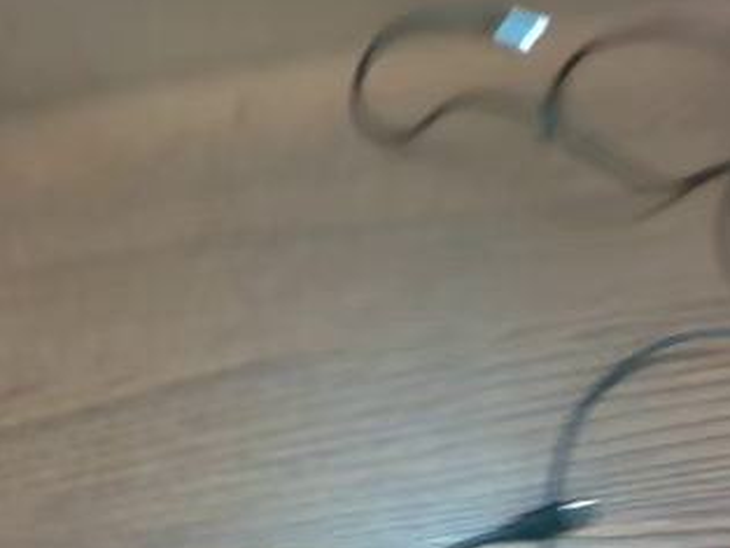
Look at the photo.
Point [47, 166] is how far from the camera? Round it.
57 cm.

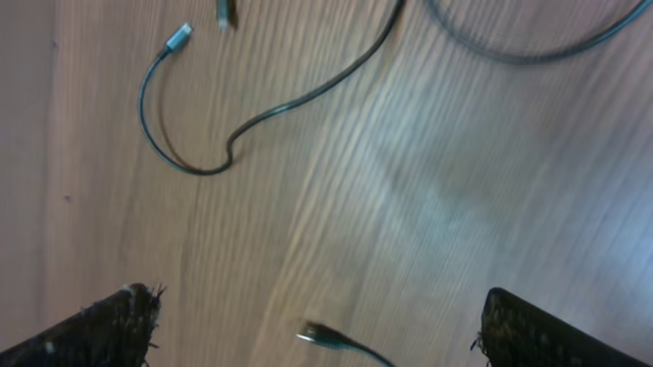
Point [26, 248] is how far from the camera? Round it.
47 cm.

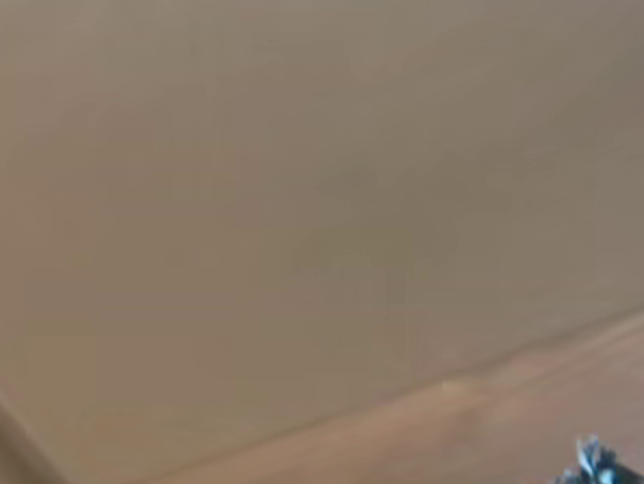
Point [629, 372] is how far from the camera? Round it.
60 cm.

